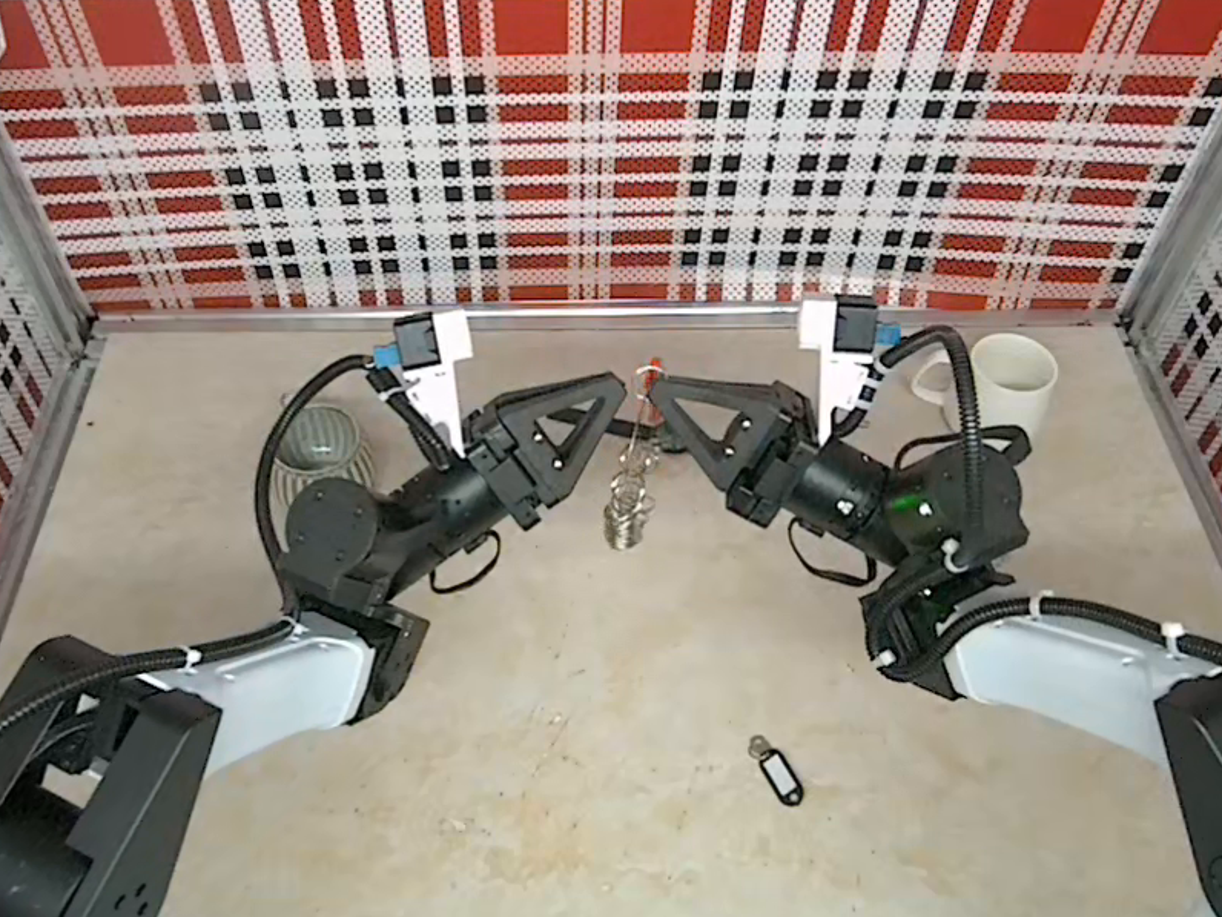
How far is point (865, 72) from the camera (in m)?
1.074
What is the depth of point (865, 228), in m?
1.228
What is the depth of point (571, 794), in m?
0.903
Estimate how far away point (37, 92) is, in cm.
107.2
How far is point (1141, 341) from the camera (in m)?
1.275
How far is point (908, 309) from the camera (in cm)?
128.4
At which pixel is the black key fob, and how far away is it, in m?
(771, 762), 0.909 m
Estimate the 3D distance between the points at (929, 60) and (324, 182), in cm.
60.9
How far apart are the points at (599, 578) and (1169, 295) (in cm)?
70.4
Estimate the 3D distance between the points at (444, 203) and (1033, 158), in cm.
60.9
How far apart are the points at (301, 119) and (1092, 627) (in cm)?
84.9
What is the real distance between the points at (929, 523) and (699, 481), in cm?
14.6
